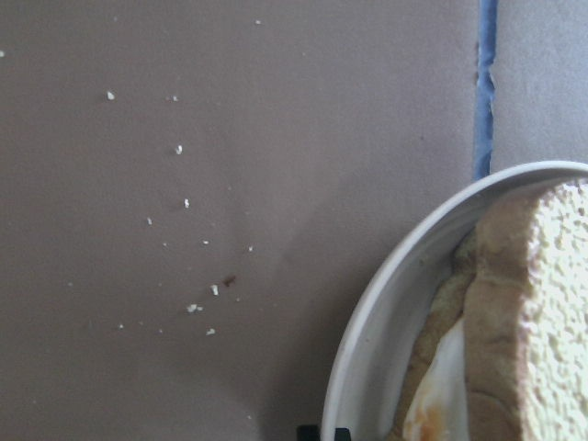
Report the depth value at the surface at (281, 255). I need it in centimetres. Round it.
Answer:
Roughly 16 centimetres.
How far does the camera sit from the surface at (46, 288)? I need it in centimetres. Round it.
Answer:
I'd say 14 centimetres.
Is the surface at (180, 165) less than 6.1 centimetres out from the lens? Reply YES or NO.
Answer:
NO
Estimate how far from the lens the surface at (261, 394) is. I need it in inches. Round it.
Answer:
About 6 inches.
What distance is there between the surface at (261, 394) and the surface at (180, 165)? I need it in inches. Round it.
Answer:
Close to 4 inches.
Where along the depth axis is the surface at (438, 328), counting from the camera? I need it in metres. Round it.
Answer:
0.15 metres from the camera.
